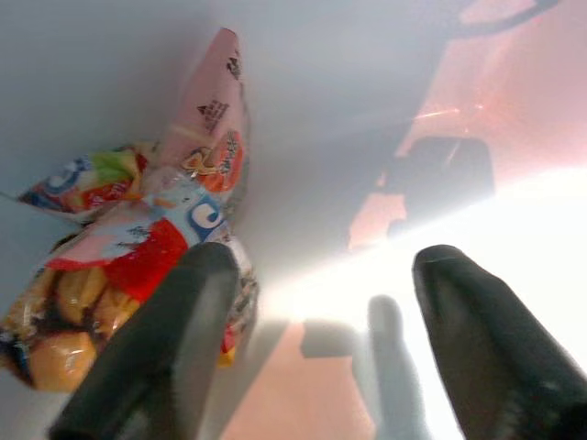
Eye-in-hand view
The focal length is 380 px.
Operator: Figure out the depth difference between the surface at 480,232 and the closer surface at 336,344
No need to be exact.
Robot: Roughly 4 cm.
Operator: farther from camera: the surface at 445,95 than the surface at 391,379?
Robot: Yes.
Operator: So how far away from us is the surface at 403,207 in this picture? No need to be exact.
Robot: Roughly 20 cm.
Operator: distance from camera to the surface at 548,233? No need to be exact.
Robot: Roughly 20 cm.
